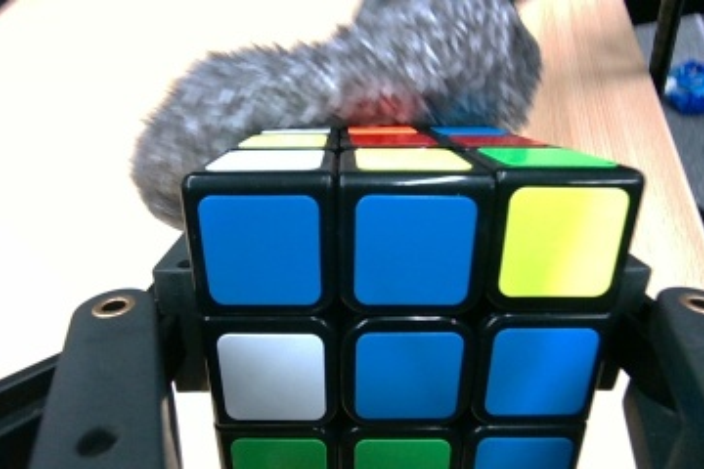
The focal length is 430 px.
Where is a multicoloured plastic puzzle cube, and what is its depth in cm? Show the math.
Position in the image: (409, 251)
Opposite edges: (198, 298), (615, 298)
Apparent size = 615 - 198 = 417 px
Real size ~ 6.6 cm
Depth = focal length * real size / apparent size = 430 * 6.6 / 417 = 6.8 cm
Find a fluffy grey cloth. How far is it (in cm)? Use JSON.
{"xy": [431, 63], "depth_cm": 10.7}
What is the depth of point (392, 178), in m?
0.061
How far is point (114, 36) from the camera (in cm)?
38.6
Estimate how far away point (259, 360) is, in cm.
7.1
